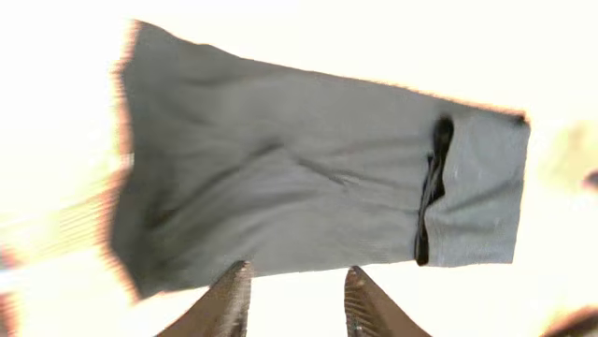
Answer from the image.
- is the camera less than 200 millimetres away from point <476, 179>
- no
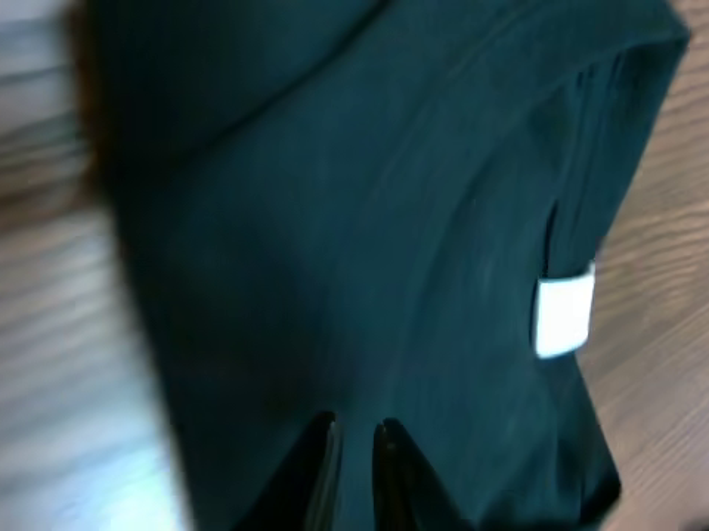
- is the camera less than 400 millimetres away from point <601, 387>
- yes
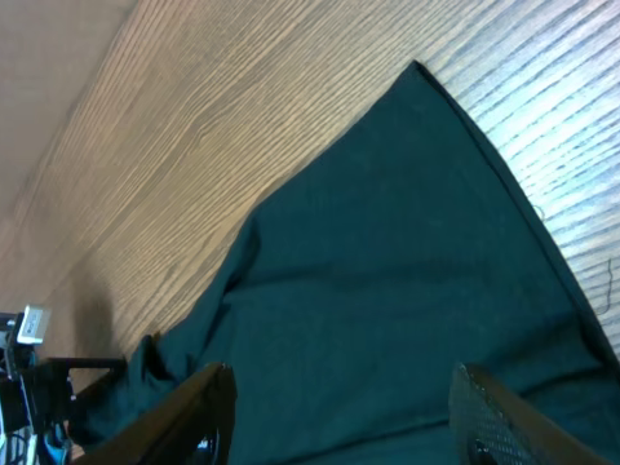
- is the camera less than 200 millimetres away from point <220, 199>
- no
